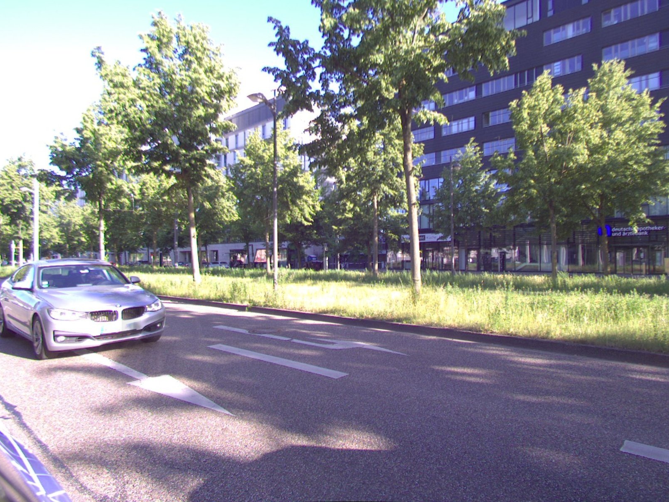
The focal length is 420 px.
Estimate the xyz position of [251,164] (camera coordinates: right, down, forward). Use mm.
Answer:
(-5948, -6013, 30194)

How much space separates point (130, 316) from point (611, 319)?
8177mm

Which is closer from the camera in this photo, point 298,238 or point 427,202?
point 298,238

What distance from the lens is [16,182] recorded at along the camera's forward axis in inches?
1448

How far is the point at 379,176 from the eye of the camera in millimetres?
23297

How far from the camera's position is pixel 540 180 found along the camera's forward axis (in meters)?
18.1

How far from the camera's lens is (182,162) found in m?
15.2

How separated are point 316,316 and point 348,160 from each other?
13.8 feet

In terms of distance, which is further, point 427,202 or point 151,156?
point 427,202

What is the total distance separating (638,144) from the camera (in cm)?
2416

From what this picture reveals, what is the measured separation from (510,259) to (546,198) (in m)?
30.7

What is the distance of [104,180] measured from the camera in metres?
22.2

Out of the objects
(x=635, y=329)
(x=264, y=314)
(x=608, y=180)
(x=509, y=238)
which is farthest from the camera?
(x=509, y=238)

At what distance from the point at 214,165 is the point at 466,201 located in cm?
2003

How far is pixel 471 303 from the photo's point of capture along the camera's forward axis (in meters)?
10.5

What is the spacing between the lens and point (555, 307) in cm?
783

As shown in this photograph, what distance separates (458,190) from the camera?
100 ft

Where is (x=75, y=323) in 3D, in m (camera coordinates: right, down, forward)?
(-3.98, 1.09, 6.62)

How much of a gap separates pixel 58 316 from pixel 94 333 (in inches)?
22.8

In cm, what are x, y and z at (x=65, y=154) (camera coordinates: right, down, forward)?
(-1358, -475, 2176)

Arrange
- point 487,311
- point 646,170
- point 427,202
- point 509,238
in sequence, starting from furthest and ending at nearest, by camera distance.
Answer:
point 427,202, point 509,238, point 646,170, point 487,311

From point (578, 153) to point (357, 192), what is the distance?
1221cm

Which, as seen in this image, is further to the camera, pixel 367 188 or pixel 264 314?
pixel 367 188
